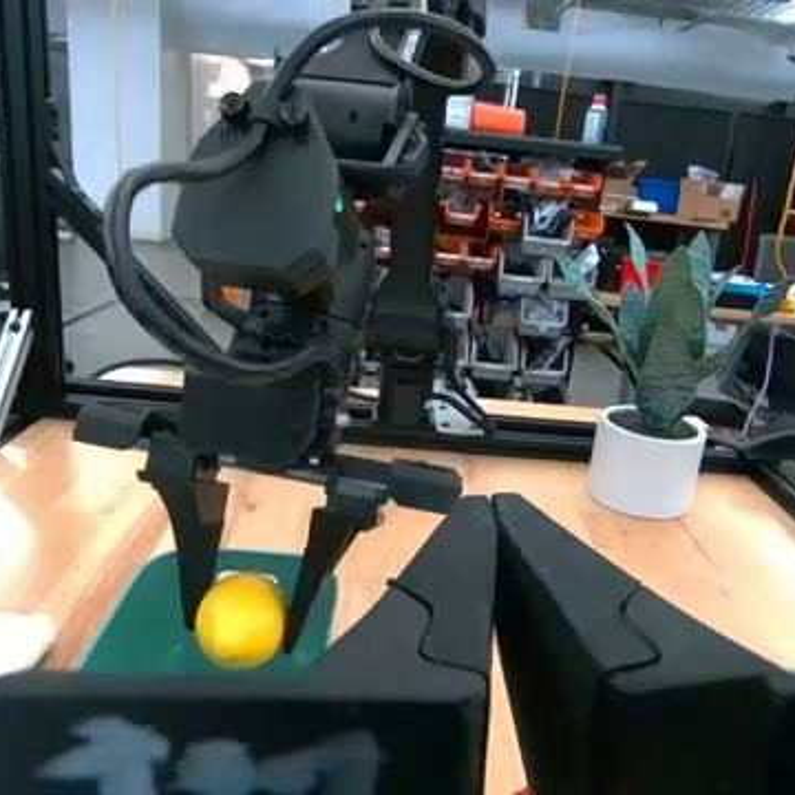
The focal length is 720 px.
fingertips—the lemon at pixel (x=241, y=619) distance? 242 millimeters
